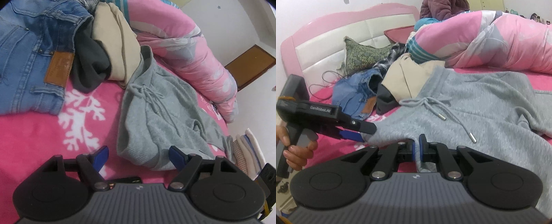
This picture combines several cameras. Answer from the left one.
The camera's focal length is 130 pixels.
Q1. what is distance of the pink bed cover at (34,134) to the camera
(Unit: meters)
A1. Depth: 0.11 m.

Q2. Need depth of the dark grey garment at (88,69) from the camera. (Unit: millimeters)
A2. It's about 179 mm away.

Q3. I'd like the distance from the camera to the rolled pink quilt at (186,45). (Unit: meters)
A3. Roughly 0.44 m from the viewpoint.

